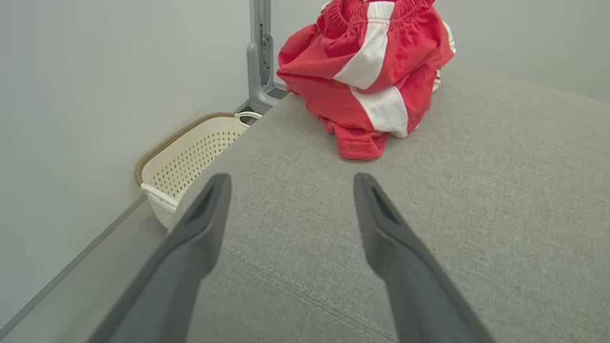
> Which of the two, point x=0, y=220 or the basket at x=188, y=156, is further from the camera?
the basket at x=188, y=156
> Find the depth of the garment at x=370, y=68. Round it.
0.26 metres
> If I drew a straight line from the basket at x=188, y=156 to the garment at x=370, y=68, how long would it be? Round it.
0.55 metres
> Distance from point x=0, y=220 to point x=257, y=31? Round it.
0.74 metres
